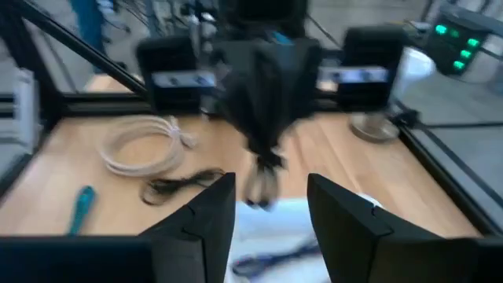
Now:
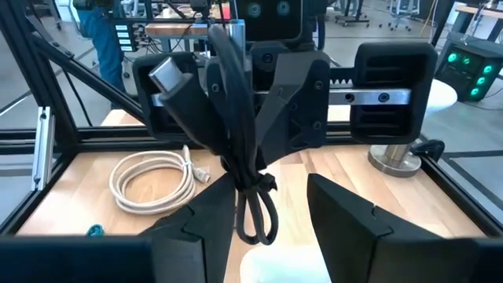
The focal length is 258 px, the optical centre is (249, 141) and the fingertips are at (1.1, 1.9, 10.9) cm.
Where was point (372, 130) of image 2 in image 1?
[354, 103]
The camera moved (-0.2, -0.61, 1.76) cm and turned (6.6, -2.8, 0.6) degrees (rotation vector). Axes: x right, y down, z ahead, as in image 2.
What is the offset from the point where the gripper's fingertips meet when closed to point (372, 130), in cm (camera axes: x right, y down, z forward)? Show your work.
Match in image 1: (354, 103)
Lens distortion: small
Corrected for the turn = (354, 103) rotated by (-6.6, 2.8, -0.6) degrees = (368, 131)
Parallax in x = 368 - 372 = -4 px, too small to triangulate
Depth ≈ 17.3 cm
Right of the camera = (x - centre x) × depth / focal length = (372 - 249) × 17.3 / 258 = 8.2 cm
Down from the camera = (y - centre y) × depth / focal length = (130 - 141) × 17.3 / 258 = -0.7 cm
Offset = (right, down, depth) - fingertips = (8.2, -0.7, 17.3) - (1.1, 1.9, 10.9) = (7.1, -2.6, 6.4) cm
Between the fingers? no
